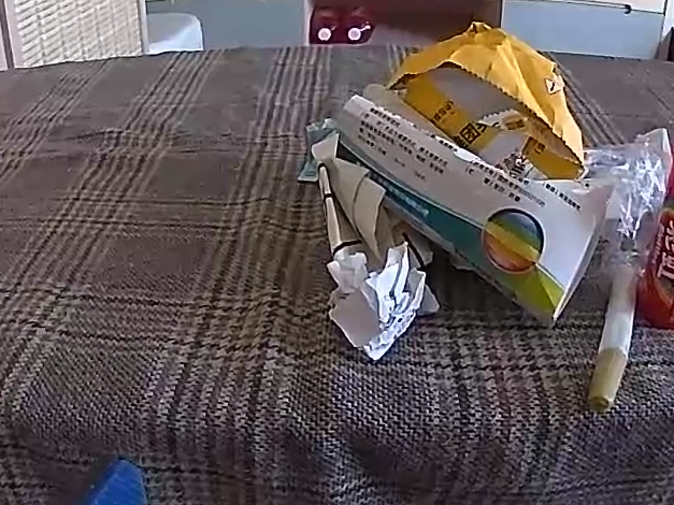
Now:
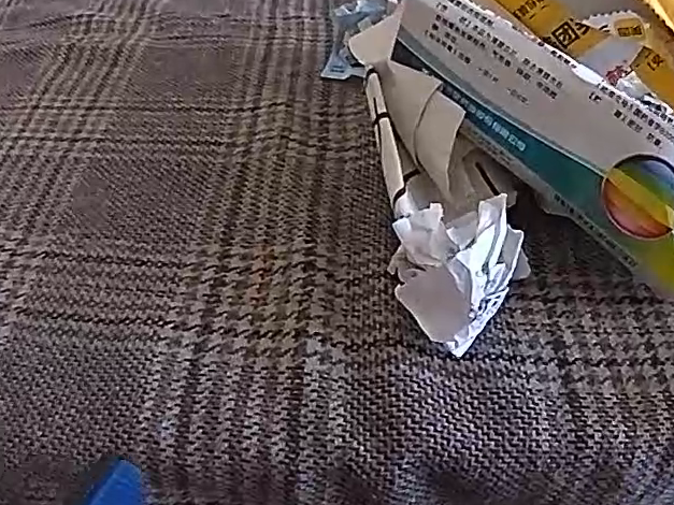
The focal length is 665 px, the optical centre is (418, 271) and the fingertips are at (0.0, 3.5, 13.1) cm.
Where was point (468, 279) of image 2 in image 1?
[376, 300]
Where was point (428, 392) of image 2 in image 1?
[350, 382]
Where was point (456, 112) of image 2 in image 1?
[378, 191]
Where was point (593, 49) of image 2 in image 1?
[492, 142]
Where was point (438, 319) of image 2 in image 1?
[357, 331]
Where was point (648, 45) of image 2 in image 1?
[531, 135]
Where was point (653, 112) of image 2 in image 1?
[512, 177]
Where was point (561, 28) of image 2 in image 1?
[466, 128]
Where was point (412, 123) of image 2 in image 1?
[349, 201]
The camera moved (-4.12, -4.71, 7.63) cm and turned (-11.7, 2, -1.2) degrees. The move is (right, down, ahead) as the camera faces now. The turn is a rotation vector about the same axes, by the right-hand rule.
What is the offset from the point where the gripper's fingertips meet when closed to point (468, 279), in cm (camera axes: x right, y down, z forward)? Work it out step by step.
Match in image 1: (376, 300)
Lens distortion: small
With the camera's turn undone = (376, 300) rotated by (11.7, -2, 1.2) degrees = (353, 162)
Disparity in y = 162 - 279 = -117 px
Pixels from centre = 162 - 271 = -109 px
Depth = (focal length * move down - pixels from centre * move ahead) / disparity = (665 * (-4.71) - (-109) * 7.63) / (-117) = (-3132.15 - (-831.67)) / (-117) = -2300.48 / (-117) = 19.7 cm
Right of the camera = (x - centre x) * depth / focal length = (468 - 418) * 19.7 / 665 = 1.5 cm
Down from the camera = (y - centre y) * depth / focal length = (279 - 271) * 19.7 / 665 = 0.2 cm
From the fingertips = (right, down, depth) - fingertips = (1.5, 0.2, 19.7) - (0.0, 3.5, 13.1) = (1.5, -3.3, 6.6) cm
Between the fingers? no
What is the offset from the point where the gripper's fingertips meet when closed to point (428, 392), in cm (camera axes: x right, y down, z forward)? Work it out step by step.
Match in image 1: (350, 382)
Lens distortion: small
With the camera's turn undone = (350, 382) rotated by (11.7, -2, 1.2) degrees = (327, 244)
Disparity in y = 244 - 392 = -148 px
Pixels from centre = 244 - 271 = -27 px
Depth = (focal length * move down - pixels from centre * move ahead) / disparity = (665 * (-4.71) - (-27) * 7.63) / (-148) = (-3132.15 - (-206.01)) / (-148) = -2926.14 / (-148) = 19.8 cm
Right of the camera = (x - centre x) * depth / focal length = (428 - 418) * 19.8 / 665 = 0.3 cm
Down from the camera = (y - centre y) * depth / focal length = (392 - 271) * 19.8 / 665 = 3.6 cm
From the fingertips = (right, down, depth) - fingertips = (0.3, 3.6, 19.8) - (0.0, 3.5, 13.1) = (0.3, 0.1, 6.7) cm
Between the fingers? no
